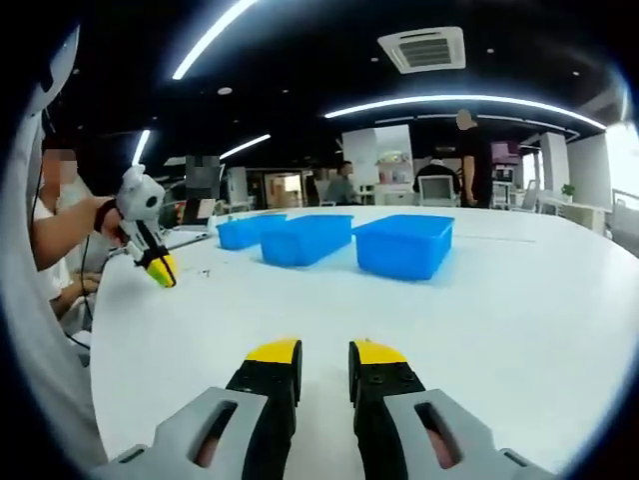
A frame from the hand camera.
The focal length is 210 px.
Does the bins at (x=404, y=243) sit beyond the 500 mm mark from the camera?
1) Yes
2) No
2) No

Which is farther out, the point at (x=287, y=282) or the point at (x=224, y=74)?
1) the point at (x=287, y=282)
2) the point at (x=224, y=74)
2) the point at (x=224, y=74)

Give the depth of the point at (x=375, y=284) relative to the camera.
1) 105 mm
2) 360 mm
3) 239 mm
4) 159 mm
3) 239 mm

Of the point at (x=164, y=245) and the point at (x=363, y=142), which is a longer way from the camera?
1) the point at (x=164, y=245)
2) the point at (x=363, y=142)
2) the point at (x=363, y=142)

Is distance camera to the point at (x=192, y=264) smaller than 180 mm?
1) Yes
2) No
2) No

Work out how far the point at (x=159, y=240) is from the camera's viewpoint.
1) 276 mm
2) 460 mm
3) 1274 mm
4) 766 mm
1) 276 mm

